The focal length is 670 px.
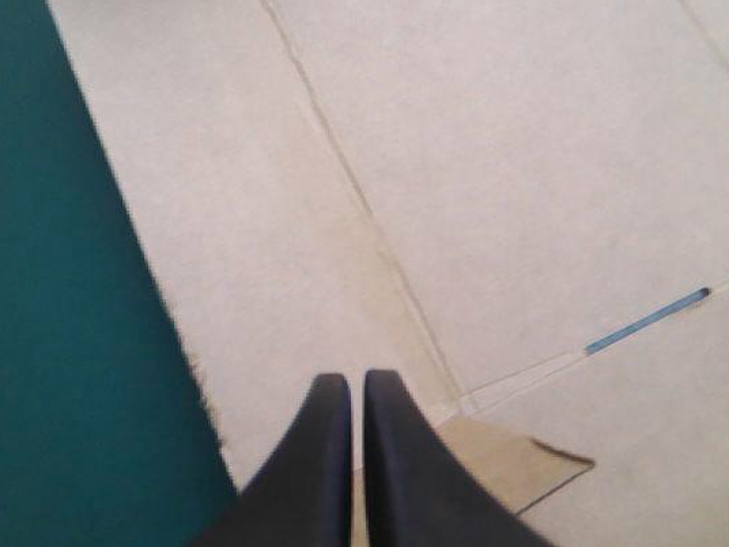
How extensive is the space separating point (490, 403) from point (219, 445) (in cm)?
11.8

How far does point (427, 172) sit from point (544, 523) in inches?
6.24

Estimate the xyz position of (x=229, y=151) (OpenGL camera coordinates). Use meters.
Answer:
(-0.066, 0.059, -0.323)

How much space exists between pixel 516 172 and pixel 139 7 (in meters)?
0.210

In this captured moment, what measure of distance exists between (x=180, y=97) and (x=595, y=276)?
0.215 meters

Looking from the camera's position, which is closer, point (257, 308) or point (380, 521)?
point (380, 521)

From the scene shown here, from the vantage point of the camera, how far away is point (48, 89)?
13.19 inches

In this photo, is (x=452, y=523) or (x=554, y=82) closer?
(x=452, y=523)

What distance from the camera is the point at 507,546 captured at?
0.069 metres

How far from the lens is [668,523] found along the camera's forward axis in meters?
0.280

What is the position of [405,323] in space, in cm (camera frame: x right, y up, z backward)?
(1.8, -2.2, -30.1)

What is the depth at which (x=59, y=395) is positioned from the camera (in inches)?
11.90

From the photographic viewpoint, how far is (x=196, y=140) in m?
0.325

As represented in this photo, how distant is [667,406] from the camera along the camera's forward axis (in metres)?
0.288

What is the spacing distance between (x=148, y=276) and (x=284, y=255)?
0.064 m

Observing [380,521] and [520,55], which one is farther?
[520,55]

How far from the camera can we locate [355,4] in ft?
1.097

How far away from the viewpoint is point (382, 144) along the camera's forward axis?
1.044 feet

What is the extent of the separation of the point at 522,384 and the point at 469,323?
3.4cm

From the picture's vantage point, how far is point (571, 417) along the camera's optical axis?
289mm

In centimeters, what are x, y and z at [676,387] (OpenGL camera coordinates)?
(13.1, -4.7, -28.9)
